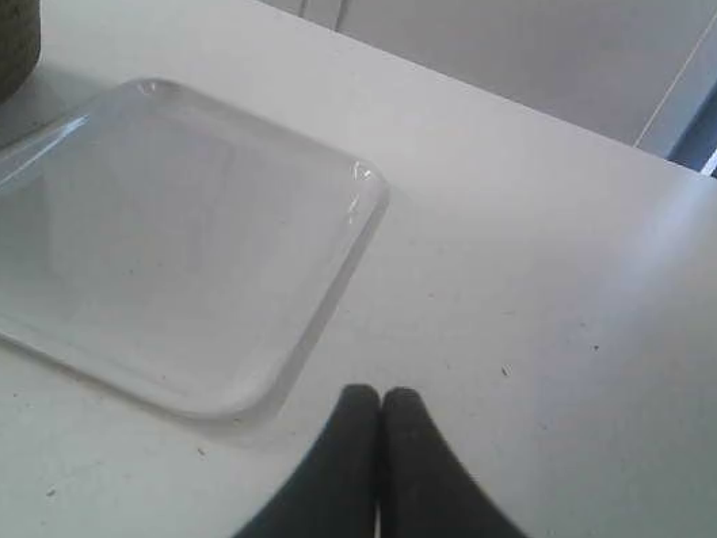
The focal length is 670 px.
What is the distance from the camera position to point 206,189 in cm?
42.0

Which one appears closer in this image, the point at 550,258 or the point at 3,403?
the point at 3,403

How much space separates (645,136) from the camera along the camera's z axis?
1.193 metres

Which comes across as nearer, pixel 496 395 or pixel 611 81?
pixel 496 395

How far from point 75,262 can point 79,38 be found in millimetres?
264

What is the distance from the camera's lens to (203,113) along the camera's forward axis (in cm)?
49.5

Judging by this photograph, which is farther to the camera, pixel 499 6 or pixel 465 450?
pixel 499 6

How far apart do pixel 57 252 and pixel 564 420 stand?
0.272 m

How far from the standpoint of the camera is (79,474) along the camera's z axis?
0.255 metres

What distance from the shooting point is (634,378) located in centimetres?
39.1

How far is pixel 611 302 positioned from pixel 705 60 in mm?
840

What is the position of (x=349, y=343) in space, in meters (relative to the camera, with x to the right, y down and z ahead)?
(-0.005, 0.039, 0.347)

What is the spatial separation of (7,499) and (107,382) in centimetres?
6.0

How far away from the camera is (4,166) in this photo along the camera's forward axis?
1.250 ft

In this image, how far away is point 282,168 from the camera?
462 millimetres

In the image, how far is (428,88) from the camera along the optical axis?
0.643m

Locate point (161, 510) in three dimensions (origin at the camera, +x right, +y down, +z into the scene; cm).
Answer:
(-7.3, 8.9, 25.3)

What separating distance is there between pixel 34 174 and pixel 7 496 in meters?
0.201

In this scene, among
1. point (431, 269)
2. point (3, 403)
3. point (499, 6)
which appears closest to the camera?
point (3, 403)

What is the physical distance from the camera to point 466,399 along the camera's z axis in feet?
1.118

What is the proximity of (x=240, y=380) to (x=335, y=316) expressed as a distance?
7.1 cm

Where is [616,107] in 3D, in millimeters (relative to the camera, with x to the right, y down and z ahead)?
(459, -287, 1178)

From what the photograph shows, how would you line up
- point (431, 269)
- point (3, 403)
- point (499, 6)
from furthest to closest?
1. point (499, 6)
2. point (431, 269)
3. point (3, 403)
